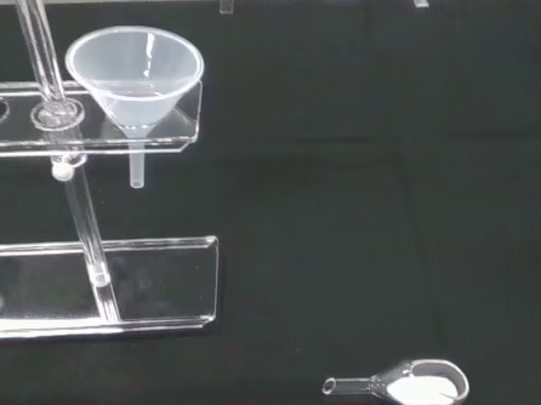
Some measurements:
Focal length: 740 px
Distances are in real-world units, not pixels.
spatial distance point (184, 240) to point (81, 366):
15 centimetres.
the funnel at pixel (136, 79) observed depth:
52 centimetres.
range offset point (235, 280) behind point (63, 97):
14 centimetres.
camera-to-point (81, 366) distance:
59 centimetres.
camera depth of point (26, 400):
57 centimetres.
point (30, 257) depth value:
67 centimetres.
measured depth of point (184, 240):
68 centimetres.
